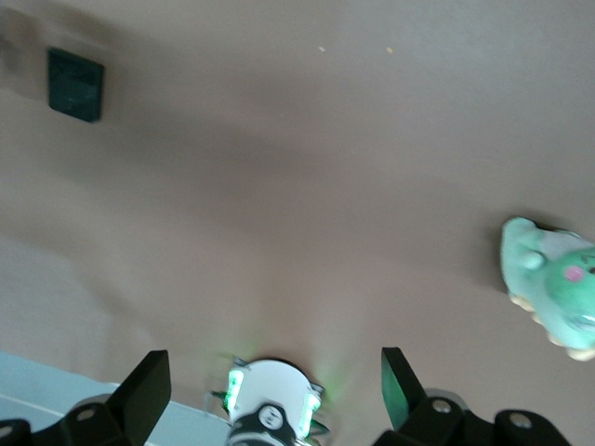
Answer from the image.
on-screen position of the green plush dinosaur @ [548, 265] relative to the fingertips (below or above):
above
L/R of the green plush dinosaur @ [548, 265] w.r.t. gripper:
right
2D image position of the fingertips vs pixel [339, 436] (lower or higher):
higher
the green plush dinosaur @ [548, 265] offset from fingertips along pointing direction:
10 in
